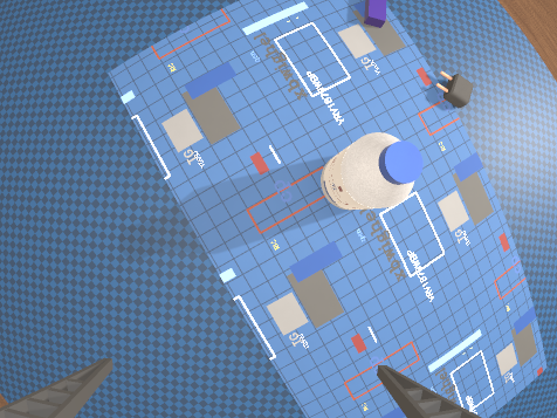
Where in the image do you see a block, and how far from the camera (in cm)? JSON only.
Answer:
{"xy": [375, 8], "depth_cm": 37.9}

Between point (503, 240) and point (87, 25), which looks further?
point (503, 240)

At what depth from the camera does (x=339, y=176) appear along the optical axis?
11.97 inches

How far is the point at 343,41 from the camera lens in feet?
1.290

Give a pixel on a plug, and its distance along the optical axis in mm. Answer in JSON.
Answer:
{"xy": [456, 90], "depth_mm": 377}

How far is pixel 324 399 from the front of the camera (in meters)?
0.383

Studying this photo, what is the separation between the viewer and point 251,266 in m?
0.379

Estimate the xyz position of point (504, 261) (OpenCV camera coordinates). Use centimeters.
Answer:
(29.8, 6.3, 40.5)

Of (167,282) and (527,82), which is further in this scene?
(527,82)

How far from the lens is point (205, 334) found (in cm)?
37.5

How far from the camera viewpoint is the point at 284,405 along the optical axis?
38.0 centimetres

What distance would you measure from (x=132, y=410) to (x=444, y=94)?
543mm

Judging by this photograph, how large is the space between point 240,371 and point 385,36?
43.3cm

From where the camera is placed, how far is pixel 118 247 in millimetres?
370

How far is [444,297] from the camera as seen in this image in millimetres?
397

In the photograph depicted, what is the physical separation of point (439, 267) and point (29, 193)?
0.500m

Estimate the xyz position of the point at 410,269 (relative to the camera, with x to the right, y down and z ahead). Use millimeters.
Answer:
(153, 68, 393)

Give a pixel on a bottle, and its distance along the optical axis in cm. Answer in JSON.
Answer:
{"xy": [372, 172], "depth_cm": 26.2}

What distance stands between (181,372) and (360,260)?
9.47 inches
